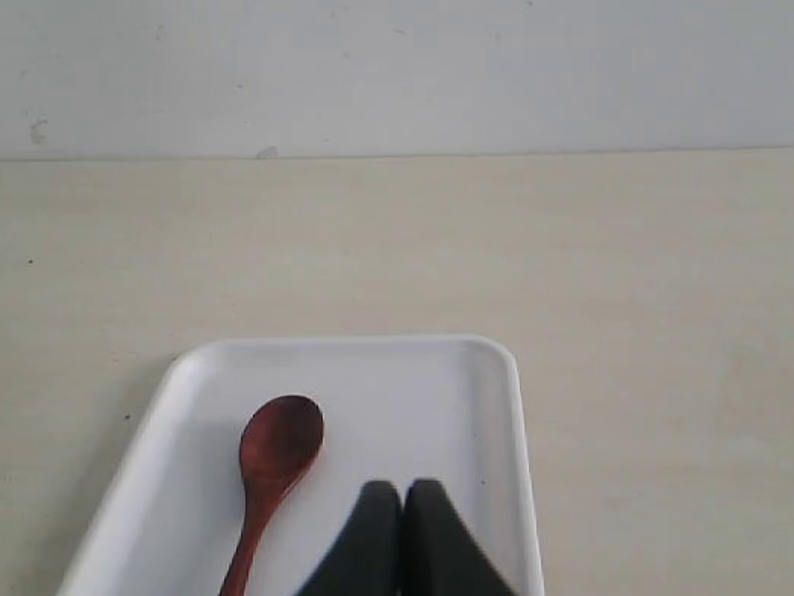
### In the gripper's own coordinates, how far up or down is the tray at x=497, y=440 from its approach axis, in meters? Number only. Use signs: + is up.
-0.109

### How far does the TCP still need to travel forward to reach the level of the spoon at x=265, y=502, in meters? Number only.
0.190

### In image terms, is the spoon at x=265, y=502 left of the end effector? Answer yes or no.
Yes.

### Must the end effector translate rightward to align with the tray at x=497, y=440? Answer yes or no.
Yes.

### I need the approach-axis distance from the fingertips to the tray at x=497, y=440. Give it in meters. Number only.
0.228

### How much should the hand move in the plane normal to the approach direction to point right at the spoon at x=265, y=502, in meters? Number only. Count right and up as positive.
-0.063, -0.119

